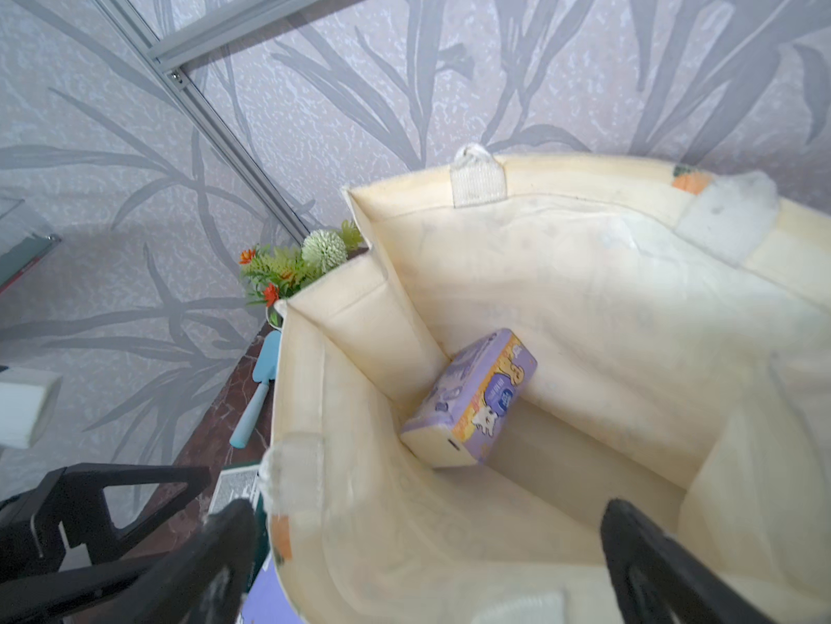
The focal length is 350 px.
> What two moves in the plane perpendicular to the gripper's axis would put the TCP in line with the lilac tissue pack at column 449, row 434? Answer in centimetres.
The alignment correction needed for the lilac tissue pack at column 449, row 434 in gripper coordinates is 2.0 cm to the right and 14.2 cm down.
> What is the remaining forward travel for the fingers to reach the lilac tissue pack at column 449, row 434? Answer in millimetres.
Projected onto the approach axis, the distance from the fingertips to the lilac tissue pack at column 449, row 434 comes to 174 mm.
